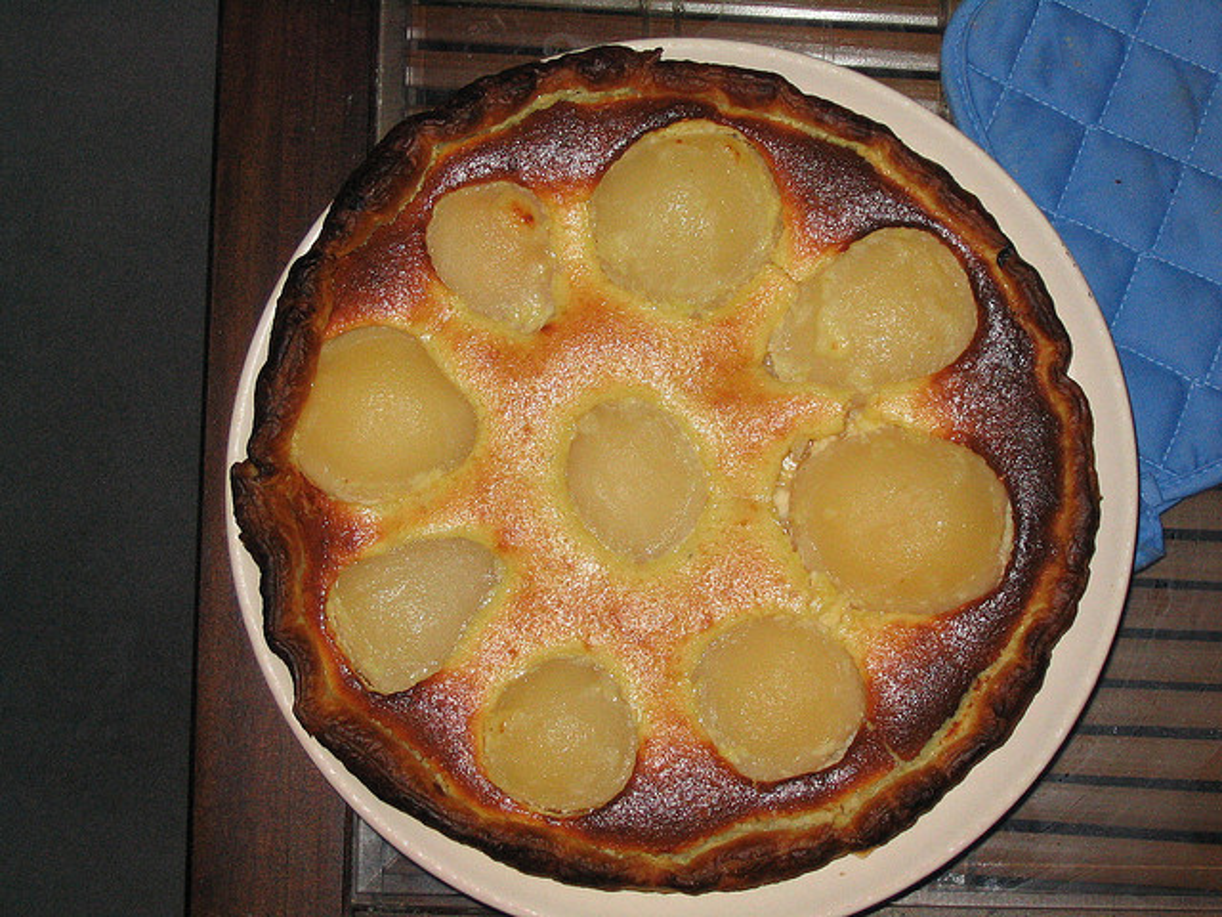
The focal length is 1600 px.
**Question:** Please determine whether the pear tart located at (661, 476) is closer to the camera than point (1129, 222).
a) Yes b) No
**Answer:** a

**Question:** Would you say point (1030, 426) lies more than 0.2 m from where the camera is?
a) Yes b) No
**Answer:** a

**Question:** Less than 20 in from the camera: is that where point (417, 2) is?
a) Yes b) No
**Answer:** b

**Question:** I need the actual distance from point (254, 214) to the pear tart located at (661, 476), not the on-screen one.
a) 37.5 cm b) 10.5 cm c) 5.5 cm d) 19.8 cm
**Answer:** d

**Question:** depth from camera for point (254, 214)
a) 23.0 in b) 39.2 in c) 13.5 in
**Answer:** a

